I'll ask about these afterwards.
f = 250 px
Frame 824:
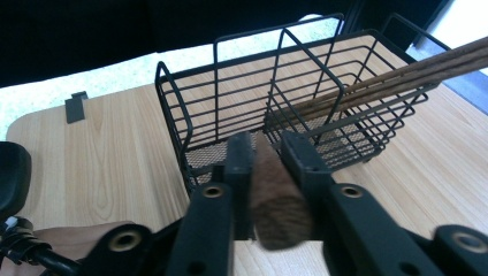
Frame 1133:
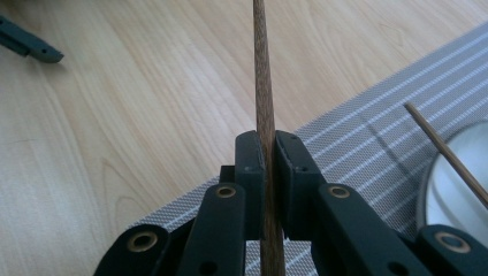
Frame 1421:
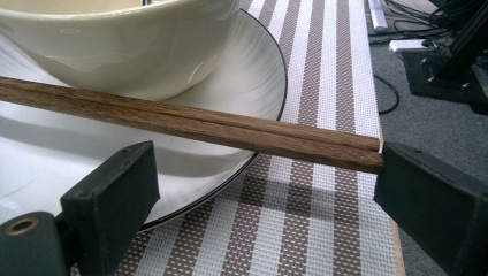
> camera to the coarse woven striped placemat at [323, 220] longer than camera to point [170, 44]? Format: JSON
{"result": true}
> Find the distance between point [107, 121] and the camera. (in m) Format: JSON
{"result_m": 0.09}
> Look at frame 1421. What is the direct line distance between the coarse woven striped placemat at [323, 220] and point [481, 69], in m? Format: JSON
{"result_m": 1.58}
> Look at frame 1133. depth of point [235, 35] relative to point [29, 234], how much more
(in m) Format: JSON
{"result_m": 0.07}
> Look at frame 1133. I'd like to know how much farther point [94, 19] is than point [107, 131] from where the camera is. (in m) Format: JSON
{"result_m": 0.04}
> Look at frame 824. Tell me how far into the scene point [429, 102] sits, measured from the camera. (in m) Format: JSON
{"result_m": 0.36}
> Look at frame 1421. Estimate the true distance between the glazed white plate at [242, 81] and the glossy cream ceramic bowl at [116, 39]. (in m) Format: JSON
{"result_m": 0.08}
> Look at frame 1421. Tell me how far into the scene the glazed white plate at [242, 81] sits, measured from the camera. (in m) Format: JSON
{"result_m": 0.15}
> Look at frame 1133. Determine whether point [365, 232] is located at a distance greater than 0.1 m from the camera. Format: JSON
{"result": false}
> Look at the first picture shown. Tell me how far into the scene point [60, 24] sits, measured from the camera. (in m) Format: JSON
{"result_m": 0.87}
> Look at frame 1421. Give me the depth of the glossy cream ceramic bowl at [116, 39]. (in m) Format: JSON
{"result_m": 0.09}
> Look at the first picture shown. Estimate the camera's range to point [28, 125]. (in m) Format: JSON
{"result_m": 0.31}
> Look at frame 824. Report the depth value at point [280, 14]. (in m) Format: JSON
{"result_m": 1.28}
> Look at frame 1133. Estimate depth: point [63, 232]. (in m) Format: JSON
{"result_m": 0.16}
